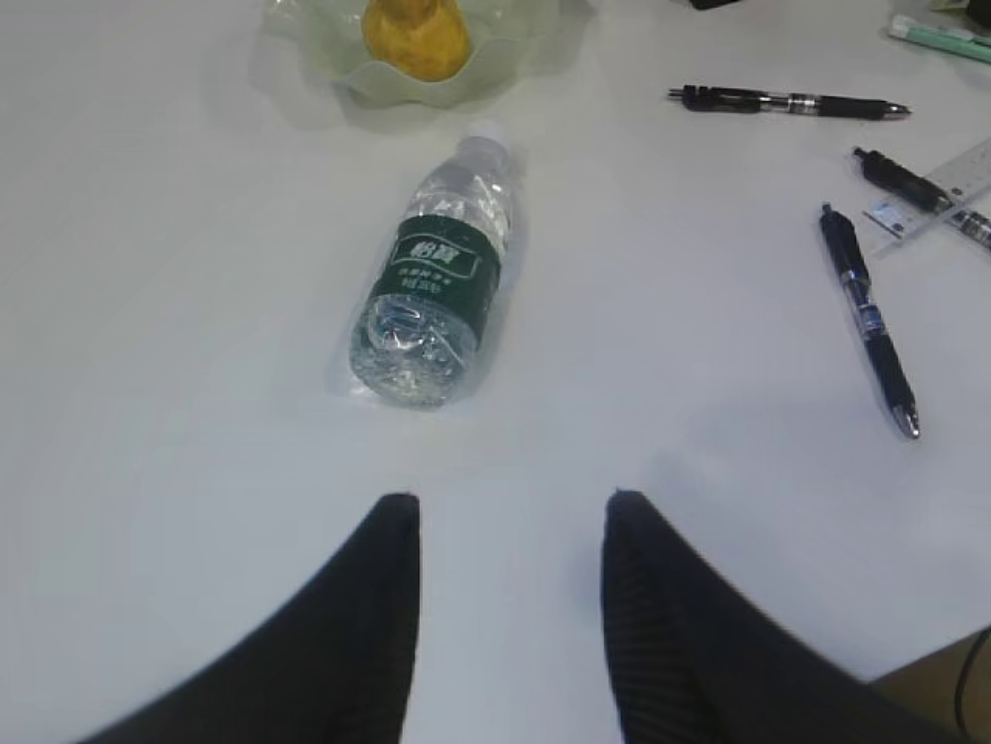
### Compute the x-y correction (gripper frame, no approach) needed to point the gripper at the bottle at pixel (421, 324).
The in-plane displacement from the gripper axis to the bottle at pixel (421, 324) amounts to 39 mm to the left and 47 mm down.

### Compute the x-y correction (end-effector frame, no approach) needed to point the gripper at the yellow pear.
The move is 58 mm to the left and 83 mm up.

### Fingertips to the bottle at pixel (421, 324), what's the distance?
Around 247 mm, I'd say.

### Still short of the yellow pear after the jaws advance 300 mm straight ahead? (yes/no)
Yes

